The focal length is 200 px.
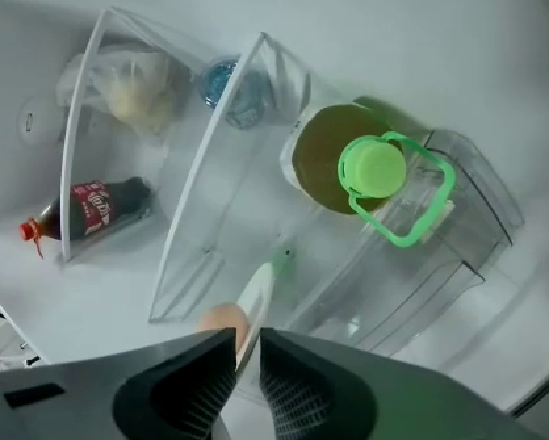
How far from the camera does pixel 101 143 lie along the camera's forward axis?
0.411 m

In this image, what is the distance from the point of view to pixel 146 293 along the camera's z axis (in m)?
0.298

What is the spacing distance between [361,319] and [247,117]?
29.3cm

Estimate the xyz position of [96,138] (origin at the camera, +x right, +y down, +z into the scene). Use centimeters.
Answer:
(-45.2, -22.5, 38.2)

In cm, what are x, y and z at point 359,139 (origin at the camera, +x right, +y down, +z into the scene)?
(4.6, -4.3, 10.3)

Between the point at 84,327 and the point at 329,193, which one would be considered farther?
the point at 84,327

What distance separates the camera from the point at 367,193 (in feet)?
0.330

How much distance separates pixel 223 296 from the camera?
0.398 meters

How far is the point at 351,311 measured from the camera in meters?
0.164

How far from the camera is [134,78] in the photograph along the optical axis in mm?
239

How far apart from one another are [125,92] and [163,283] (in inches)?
13.84

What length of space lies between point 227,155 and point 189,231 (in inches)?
8.81

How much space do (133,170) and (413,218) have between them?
0.589 meters

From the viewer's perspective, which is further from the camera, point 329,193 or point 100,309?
point 100,309

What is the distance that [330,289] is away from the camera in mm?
172

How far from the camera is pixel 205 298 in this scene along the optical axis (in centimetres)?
36.5

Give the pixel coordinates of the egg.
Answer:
(227,325)

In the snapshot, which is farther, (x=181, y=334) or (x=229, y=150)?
(x=229, y=150)
